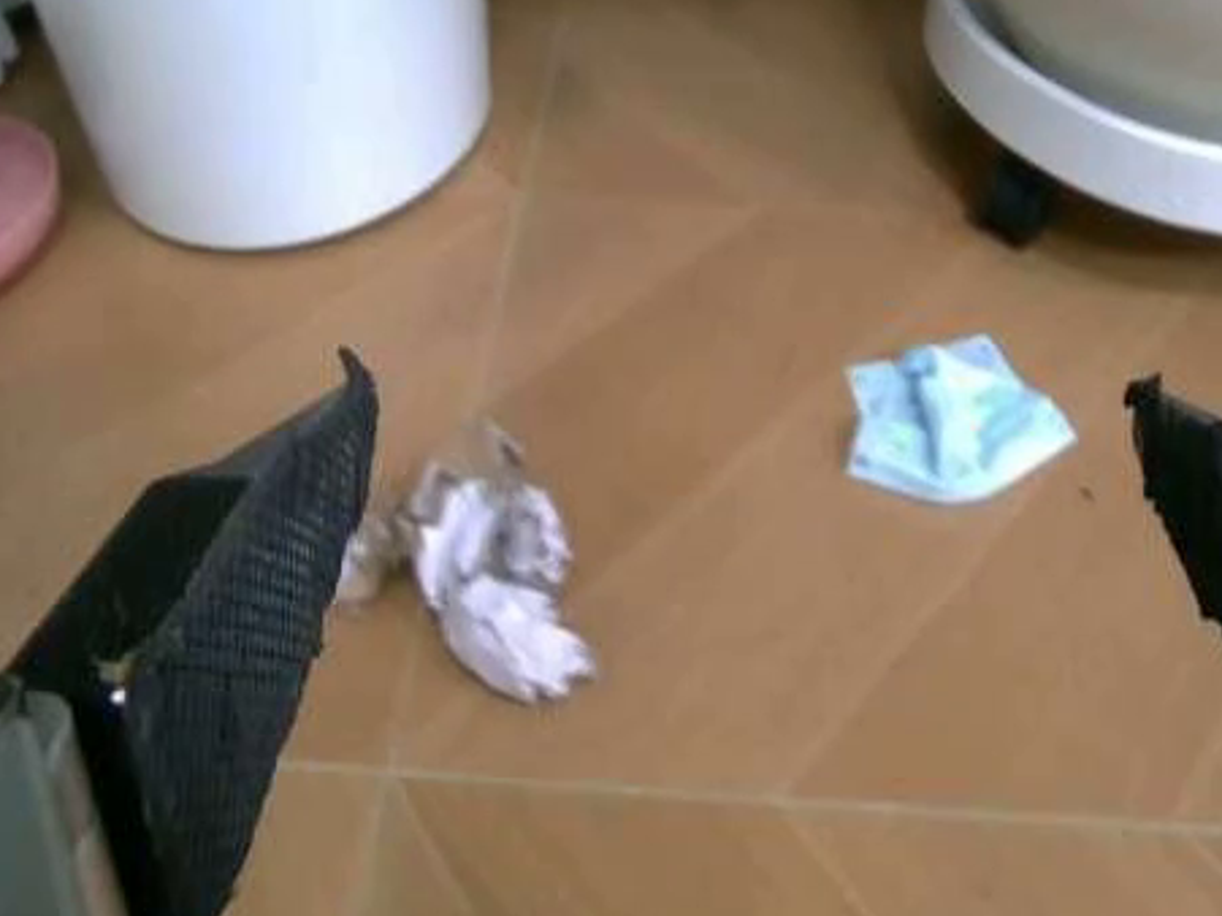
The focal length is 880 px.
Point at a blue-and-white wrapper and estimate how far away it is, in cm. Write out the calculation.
Pixel: (957, 413)
Opposite edges: (852, 440), (1058, 404)
Size in pixels = √((1058 - 852)² + (440 - 404)²) = 209 px
Physical size ≈ 14.8 cm
Distance from the camera = focal length · physical size / size in pixels = 880 · 14.8 / 209 = 62.3 cm
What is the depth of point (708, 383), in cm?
61.2
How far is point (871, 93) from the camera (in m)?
0.828
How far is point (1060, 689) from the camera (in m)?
0.483
